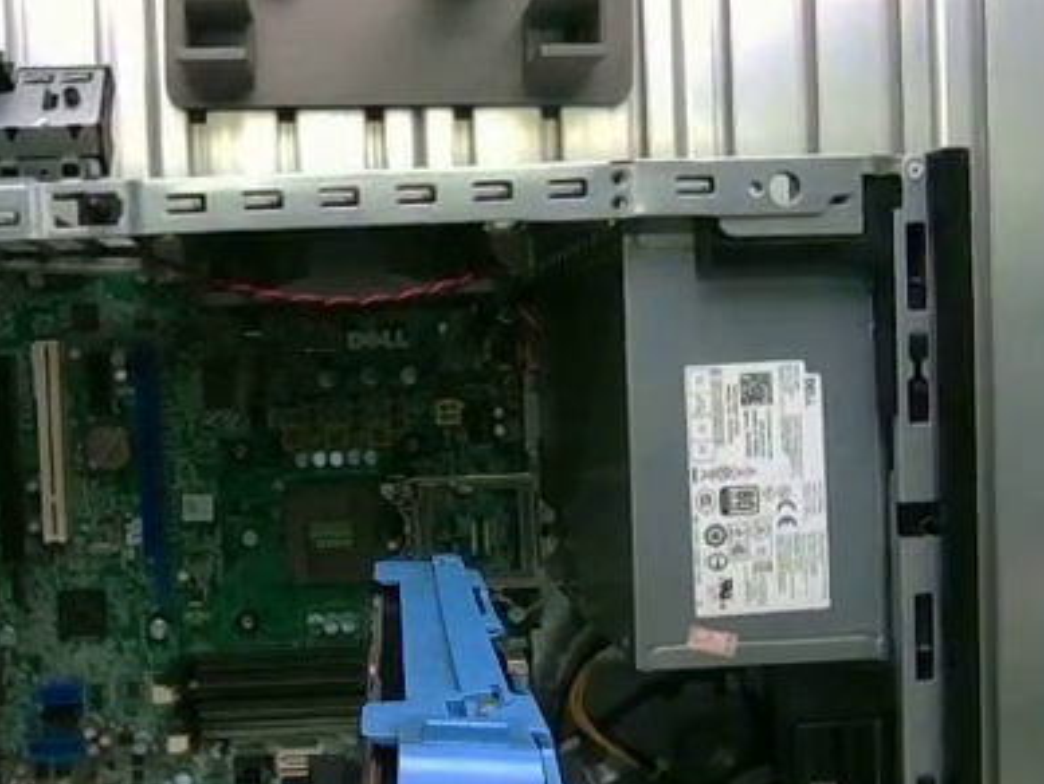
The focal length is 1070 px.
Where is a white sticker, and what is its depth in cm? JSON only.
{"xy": [752, 465], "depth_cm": 32.5}
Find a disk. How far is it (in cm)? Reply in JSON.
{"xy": [457, 723], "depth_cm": 13.5}
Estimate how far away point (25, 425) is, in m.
0.45
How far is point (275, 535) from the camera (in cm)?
46.2
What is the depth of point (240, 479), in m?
0.46
